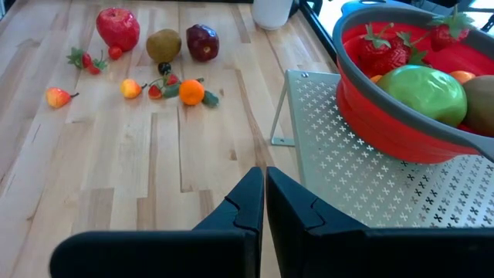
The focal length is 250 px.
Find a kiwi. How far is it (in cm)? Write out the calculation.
Location: (164, 43)
Opposite edges: (146, 45), (181, 45)
Apparent size = 181 - 146 = 35 px
Actual size ≈ 6.5 cm
Depth = focal length × actual size / apparent size = 250 × 6.5 / 35 = 46.4 cm
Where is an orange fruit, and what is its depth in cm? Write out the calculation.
Location: (191, 89)
Opposite edges: (191, 79), (191, 105)
Apparent size = 105 - 79 = 26 px
Actual size ≈ 4.3 cm
Depth = focal length × actual size / apparent size = 250 × 4.3 / 26 = 41.3 cm
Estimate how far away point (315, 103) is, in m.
0.289
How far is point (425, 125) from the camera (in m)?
0.174
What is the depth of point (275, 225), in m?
0.087
